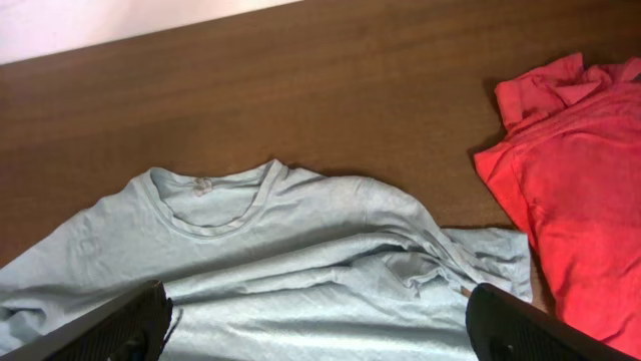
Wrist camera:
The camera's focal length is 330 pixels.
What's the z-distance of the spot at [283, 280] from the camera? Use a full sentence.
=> Along the camera's viewing axis, the spot at [283, 280] is 380 mm out.
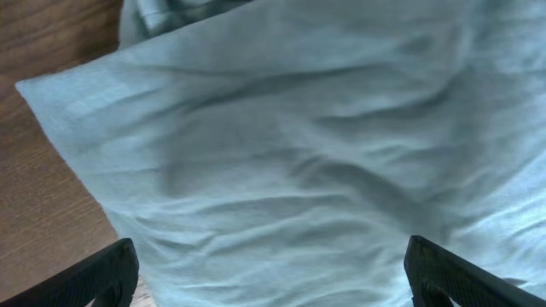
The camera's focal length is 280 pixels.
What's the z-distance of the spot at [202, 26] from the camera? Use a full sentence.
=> Along the camera's viewing axis, the spot at [202, 26] is 103 mm out.
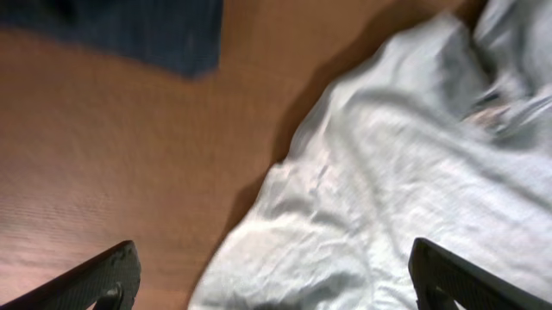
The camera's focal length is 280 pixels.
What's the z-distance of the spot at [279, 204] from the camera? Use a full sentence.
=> Along the camera's viewing axis, the spot at [279, 204] is 209 mm out.
